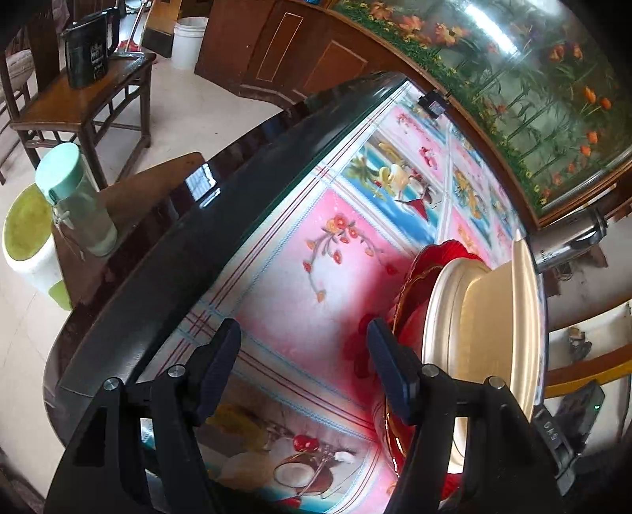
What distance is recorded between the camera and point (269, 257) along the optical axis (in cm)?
14.6

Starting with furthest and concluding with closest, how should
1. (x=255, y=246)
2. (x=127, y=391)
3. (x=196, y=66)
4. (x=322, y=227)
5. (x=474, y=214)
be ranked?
(x=196, y=66)
(x=474, y=214)
(x=322, y=227)
(x=255, y=246)
(x=127, y=391)

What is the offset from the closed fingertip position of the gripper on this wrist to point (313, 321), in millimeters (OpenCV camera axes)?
(6, 2, 12)

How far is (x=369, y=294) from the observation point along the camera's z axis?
0.556 ft

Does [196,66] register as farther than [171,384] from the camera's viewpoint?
Yes

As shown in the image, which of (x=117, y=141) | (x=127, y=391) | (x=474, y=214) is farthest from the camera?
(x=117, y=141)

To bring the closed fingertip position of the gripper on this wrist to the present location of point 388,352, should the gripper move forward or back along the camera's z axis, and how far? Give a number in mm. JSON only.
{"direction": "back", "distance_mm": 44}

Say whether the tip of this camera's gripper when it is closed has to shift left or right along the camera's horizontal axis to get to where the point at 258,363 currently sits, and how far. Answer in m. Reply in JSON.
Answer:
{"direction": "left", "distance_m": 0.023}

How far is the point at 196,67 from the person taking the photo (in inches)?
44.57

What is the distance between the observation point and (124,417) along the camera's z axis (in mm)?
49

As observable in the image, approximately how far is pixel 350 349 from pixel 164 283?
0.386 feet

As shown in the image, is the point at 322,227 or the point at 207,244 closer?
the point at 207,244

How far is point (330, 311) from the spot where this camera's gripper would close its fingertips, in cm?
2.5

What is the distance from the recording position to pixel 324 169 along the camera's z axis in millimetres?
196

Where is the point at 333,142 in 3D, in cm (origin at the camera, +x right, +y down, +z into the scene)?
(2.9, -11.2, 21.6)

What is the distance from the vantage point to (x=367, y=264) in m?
0.178

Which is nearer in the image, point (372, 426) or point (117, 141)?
point (372, 426)

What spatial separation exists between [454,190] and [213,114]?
1.282 metres

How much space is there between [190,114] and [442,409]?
4.755ft

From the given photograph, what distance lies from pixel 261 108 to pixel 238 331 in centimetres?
152.4

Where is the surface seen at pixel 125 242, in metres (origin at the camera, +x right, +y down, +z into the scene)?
(-0.108, -0.010, 0.119)

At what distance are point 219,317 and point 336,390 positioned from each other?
0.267 feet

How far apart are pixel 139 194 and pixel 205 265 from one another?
0.333m

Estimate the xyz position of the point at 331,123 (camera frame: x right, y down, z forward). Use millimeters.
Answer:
(29, -143, 227)

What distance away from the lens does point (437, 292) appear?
0.345ft

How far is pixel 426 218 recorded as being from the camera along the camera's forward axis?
24.2cm

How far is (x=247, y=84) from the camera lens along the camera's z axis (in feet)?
3.849
